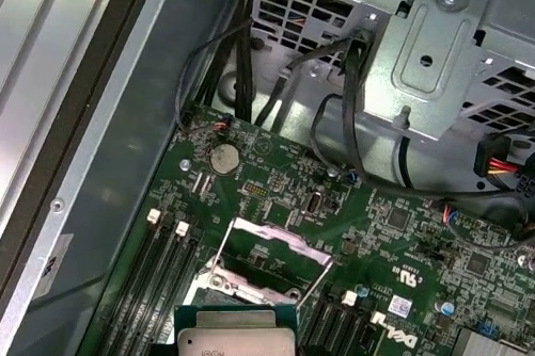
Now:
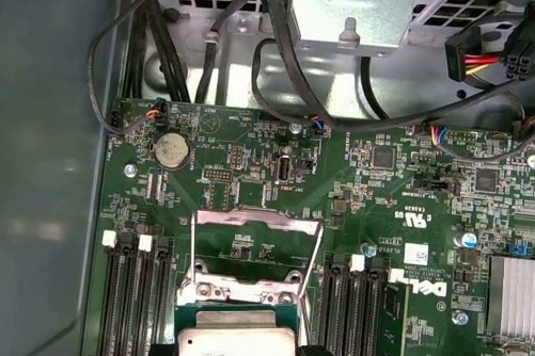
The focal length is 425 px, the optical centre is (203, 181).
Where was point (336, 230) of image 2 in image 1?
[340, 266]
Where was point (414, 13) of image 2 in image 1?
[462, 107]
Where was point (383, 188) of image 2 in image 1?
[390, 244]
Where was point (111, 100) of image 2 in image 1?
[186, 102]
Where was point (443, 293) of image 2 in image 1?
[412, 345]
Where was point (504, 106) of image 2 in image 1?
[513, 206]
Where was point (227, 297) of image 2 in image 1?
[234, 293]
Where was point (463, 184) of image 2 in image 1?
[457, 261]
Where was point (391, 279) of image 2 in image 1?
[372, 320]
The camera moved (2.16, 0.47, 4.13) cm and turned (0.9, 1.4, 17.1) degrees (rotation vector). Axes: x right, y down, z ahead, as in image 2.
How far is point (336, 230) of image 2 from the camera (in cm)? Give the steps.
Match in image 1: (340, 266)
Lens distortion: small
With the camera's turn undone = (340, 266) rotated by (-0.9, -1.4, -17.1) degrees = (349, 230)
Parallax in x = 349 - 336 = 13 px
Pixels from centre = 349 - 203 = 146 px
Depth = (focal length · move right - pixels from centre · move ahead) / parallax = (425 · 2.16 - 146 · 4.13) / 13 = (918 - 602.98) / 13 = 315.02 / 13 = 24.2 cm
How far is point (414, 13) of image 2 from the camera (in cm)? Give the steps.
Match in image 1: (462, 107)
Lens distortion: small
With the camera's turn undone = (462, 107) rotated by (-0.9, -1.4, -17.1) degrees = (416, 45)
Parallax in y = 45 - 13 = 32 px
Pixels from centre = 45 - 181 = -136 px
Depth = (focal length · move down - pixels from centre · move ahead) / parallax = (425 · 0.47 - (-136) · 4.13) / 32 = (199.75 - (-561.68)) / 32 = 761.43 / 32 = 23.8 cm
